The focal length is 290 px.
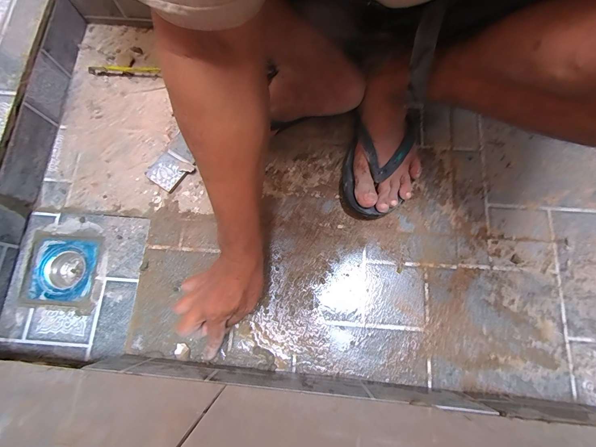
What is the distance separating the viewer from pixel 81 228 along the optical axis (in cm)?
48.4

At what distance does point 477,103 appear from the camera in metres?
0.332

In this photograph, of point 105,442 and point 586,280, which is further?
point 586,280

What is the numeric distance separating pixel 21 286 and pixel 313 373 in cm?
47.9

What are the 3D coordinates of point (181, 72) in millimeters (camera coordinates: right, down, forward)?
(-105, -136, 261)

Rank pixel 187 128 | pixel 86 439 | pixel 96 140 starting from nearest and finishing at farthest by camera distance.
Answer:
pixel 187 128, pixel 86 439, pixel 96 140

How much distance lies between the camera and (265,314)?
446 mm

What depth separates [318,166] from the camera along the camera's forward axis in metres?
0.506

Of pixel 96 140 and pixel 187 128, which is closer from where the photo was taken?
pixel 187 128

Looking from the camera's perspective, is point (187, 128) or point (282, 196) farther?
point (282, 196)

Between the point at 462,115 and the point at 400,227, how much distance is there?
23.8cm

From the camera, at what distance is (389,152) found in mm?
448

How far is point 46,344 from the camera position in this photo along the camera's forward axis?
0.441 m

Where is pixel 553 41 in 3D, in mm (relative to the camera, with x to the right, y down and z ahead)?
(202, -144, 230)

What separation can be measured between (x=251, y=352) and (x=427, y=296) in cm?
28.4

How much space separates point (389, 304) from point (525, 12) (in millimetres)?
372

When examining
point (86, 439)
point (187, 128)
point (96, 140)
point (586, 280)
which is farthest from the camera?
point (96, 140)

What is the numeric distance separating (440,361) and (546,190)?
33.6 cm

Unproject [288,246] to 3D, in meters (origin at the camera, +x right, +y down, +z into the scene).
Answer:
(-0.015, 0.037, 0.475)

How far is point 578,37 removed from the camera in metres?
0.218

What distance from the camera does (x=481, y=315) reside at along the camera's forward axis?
0.445m

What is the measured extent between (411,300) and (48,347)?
0.559m

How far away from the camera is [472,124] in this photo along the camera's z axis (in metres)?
0.518
